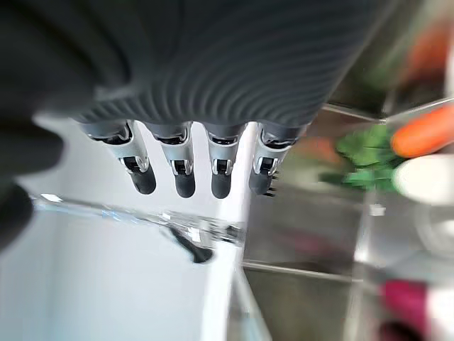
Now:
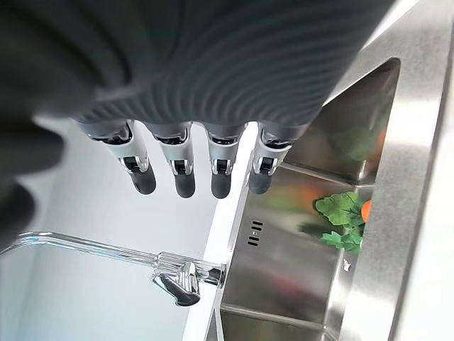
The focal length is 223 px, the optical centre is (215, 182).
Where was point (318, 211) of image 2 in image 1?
[339, 153]
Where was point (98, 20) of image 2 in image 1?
on the gripper
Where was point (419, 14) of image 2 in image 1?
out of view
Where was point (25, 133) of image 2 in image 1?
on the gripper
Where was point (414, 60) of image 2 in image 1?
out of view
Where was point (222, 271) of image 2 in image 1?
[239, 229]
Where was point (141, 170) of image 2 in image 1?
on the gripper
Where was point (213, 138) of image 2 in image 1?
on the gripper
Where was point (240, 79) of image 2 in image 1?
on the gripper
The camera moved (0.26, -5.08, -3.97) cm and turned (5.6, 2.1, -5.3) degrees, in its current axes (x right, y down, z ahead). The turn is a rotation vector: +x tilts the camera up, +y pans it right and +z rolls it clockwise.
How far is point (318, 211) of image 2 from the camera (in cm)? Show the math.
Match in image 1: (339, 153)
Lens distortion: small
Without the rotation = (339, 153) rotated by (-5.6, -2.1, 5.3) degrees = (329, 186)
Parallax in y = 186 − 211 = -25 px
Pixels from centre = 186 − 182 = 4 px
Depth = (focal length × move down − pixels from centre × move ahead) / parallax = (223 × (-5.08) − 4 × (-3.97)) / (-25) = (-1132.84 − (-15.88)) / (-25) = -1116.96 / (-25) = 44.7 cm
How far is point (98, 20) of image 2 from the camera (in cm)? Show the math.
Match in image 1: it moves with the camera, so can't triangulate
Depth by eye ≈ 4.3 cm
